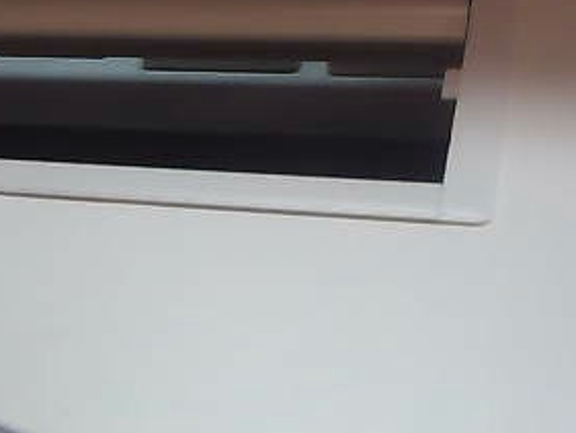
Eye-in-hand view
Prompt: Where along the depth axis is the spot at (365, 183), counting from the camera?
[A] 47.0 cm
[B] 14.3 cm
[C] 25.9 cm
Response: C

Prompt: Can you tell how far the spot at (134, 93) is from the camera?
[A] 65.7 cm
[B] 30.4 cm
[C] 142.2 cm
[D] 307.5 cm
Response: B

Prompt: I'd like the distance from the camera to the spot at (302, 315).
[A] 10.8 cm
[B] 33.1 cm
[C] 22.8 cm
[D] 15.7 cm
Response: C

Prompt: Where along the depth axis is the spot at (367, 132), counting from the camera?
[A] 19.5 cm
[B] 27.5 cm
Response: B

